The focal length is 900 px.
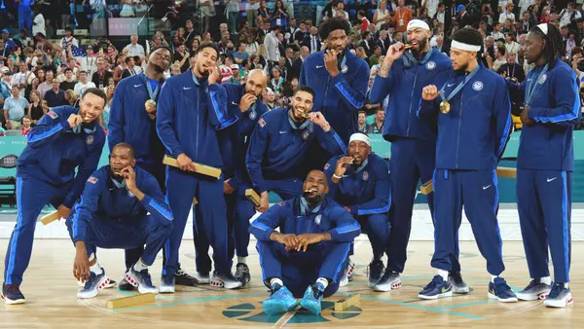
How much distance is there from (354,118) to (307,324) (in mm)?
2587

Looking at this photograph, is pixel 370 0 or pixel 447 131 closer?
pixel 447 131

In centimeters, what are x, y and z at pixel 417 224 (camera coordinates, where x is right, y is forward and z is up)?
(161, 1159, -77)

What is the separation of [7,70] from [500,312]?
47.1 feet

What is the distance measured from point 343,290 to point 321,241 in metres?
0.90

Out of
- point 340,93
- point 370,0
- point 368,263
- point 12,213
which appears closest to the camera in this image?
point 340,93

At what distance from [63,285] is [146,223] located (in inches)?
45.6

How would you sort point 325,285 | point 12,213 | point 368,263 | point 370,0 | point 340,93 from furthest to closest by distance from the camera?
point 370,0, point 12,213, point 368,263, point 340,93, point 325,285

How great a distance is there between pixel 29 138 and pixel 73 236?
884 mm

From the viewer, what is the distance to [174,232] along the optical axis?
762 centimetres

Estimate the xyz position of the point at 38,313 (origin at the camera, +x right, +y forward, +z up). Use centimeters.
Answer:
(-189, 671, -112)

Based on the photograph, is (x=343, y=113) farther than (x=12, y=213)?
No

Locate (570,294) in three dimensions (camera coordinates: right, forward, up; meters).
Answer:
(2.19, 7.05, -1.02)

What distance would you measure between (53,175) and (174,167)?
100 cm

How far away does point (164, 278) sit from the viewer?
7.61m

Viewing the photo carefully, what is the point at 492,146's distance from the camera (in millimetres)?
7043

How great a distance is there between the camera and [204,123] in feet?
25.0

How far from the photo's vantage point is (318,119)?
7625 millimetres

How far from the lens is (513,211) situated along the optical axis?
489 inches

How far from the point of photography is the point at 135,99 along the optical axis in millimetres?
7723

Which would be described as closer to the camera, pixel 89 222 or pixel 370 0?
pixel 89 222

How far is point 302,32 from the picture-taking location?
19.8 meters

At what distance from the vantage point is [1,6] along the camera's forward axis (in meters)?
22.2
